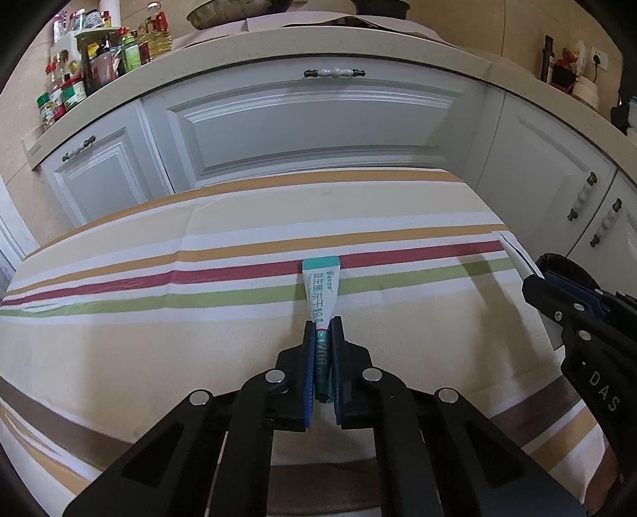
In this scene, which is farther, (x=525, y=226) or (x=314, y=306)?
(x=525, y=226)

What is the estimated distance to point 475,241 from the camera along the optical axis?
0.171m

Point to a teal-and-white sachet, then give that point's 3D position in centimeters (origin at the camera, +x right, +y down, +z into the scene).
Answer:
[321,294], at (0.2, 2.0, 13.5)

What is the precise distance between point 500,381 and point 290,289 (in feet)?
0.459

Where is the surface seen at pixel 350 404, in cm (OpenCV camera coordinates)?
(1.0, 4.7, 6.9)

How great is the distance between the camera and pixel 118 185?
0.425 m

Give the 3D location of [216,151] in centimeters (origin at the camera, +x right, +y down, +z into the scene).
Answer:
(-22.2, -23.4, 46.4)

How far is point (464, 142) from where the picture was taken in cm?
53.9

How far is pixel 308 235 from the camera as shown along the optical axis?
179 mm

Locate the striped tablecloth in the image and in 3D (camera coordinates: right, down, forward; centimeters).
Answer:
[158, 318], at (-10.5, 3.8, 13.3)

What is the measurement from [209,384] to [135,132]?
1.732 ft

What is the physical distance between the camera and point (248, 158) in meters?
0.495

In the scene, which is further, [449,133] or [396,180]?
[449,133]

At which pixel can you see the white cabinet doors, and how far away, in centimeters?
[319, 131], 48.1 centimeters

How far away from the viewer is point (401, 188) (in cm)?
22.1

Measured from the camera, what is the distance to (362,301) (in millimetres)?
140

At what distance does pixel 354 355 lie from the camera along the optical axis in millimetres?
93

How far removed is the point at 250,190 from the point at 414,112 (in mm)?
470

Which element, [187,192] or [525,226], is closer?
[187,192]
